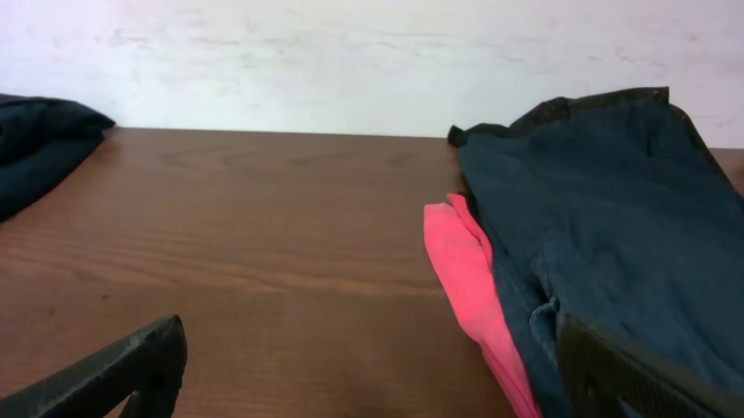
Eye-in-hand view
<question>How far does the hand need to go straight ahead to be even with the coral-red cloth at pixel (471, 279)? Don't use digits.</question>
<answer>Twenty-one centimetres.</answer>
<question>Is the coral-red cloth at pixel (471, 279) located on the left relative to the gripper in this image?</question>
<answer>No.</answer>
